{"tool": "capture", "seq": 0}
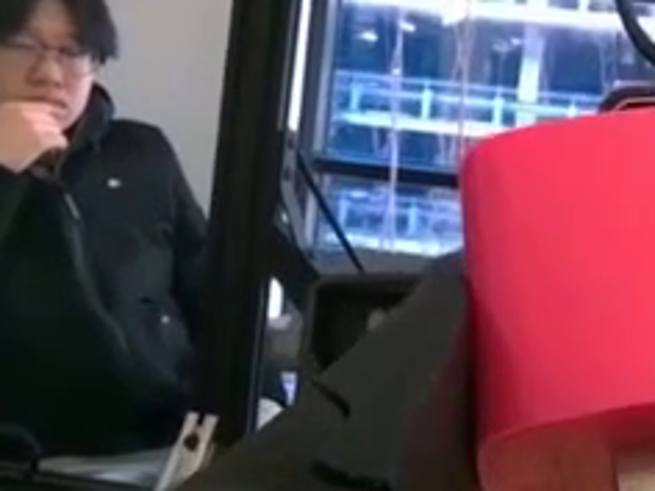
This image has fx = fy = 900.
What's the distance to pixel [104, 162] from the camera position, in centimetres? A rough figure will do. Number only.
147

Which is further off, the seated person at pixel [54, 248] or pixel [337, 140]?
pixel [337, 140]

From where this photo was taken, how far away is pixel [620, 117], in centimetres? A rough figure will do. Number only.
10

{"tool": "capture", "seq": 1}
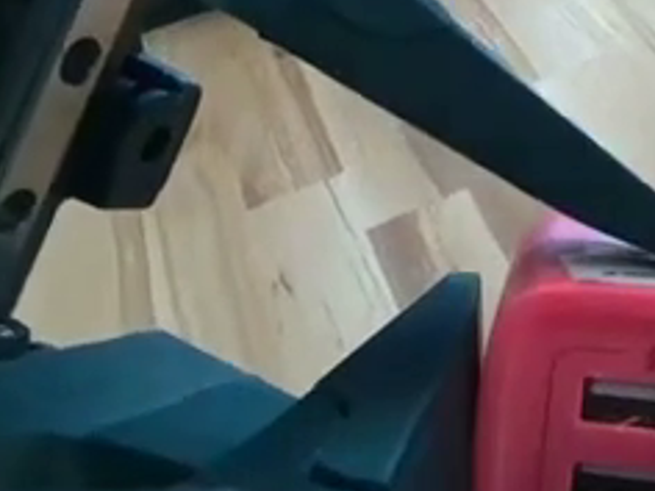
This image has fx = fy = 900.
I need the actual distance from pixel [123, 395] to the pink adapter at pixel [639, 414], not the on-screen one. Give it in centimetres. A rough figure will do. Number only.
6

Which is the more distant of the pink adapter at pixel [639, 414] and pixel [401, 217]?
pixel [401, 217]

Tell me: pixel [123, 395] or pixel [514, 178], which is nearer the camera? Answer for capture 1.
pixel [514, 178]

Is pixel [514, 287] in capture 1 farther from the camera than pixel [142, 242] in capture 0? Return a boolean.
false

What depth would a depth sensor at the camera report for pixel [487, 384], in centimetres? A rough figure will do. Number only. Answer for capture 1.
8

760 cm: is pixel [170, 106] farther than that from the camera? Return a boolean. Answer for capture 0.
false

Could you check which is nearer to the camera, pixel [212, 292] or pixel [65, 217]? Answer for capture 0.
pixel [212, 292]

